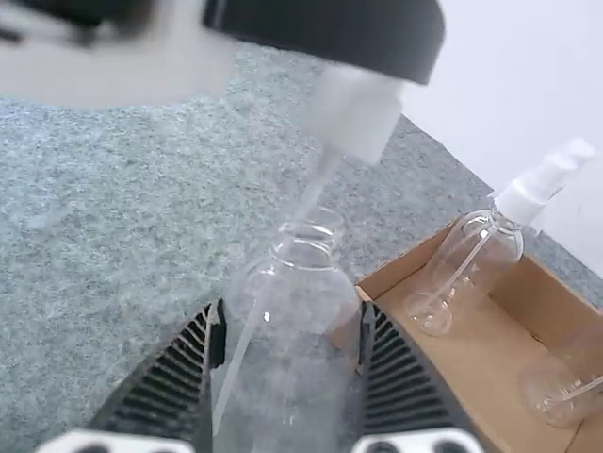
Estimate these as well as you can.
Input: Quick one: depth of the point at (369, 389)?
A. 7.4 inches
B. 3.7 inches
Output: B
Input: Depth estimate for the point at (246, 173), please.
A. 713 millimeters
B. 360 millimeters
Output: B
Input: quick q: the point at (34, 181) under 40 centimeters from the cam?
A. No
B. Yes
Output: B
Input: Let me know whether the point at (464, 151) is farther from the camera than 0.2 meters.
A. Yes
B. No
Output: A
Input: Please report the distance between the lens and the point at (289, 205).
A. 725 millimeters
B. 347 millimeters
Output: B
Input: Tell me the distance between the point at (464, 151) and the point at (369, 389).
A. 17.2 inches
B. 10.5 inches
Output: A
